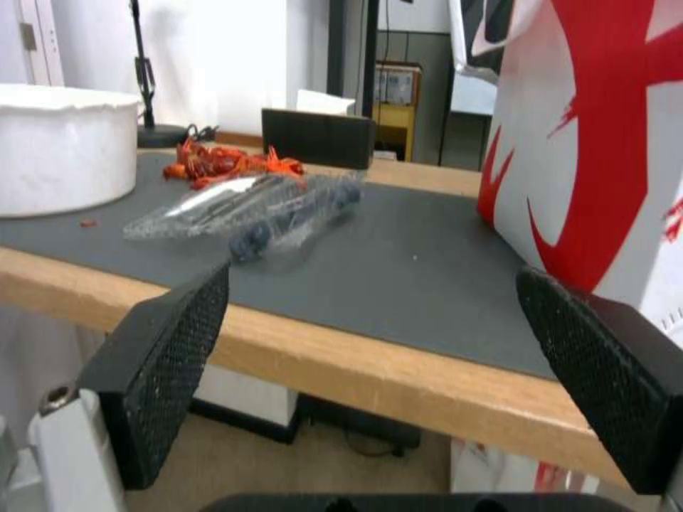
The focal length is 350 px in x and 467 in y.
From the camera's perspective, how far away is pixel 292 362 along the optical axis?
0.736ft

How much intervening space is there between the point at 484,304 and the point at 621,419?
218 millimetres

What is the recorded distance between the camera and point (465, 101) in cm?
225.4

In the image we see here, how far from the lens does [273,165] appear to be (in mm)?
533

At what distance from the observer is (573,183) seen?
263 mm

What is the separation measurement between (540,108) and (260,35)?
0.69m

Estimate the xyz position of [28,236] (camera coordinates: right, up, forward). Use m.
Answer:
(-0.308, 0.019, 0.335)

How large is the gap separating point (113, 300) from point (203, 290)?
20.8 centimetres

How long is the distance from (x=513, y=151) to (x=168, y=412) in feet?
1.18

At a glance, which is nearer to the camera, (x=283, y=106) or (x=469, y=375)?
(x=469, y=375)

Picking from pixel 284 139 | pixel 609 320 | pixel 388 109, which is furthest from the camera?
pixel 388 109

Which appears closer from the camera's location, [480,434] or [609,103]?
[480,434]

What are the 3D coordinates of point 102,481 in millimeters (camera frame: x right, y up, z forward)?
(-39, -27, 56)

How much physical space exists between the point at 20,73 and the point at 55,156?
27.41 inches

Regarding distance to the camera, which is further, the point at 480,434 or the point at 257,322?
the point at 257,322

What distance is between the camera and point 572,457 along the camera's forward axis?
7.38 inches

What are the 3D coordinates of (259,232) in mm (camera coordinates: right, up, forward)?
(-76, 20, 318)

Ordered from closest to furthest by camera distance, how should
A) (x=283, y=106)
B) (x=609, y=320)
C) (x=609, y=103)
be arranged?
(x=609, y=320) < (x=609, y=103) < (x=283, y=106)

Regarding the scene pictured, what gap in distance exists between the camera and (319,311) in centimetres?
26.1

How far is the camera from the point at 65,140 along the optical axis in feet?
1.19

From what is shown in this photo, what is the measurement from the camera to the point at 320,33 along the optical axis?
1.02m

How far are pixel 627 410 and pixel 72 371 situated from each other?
132.1 cm

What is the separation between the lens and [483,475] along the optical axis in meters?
0.95
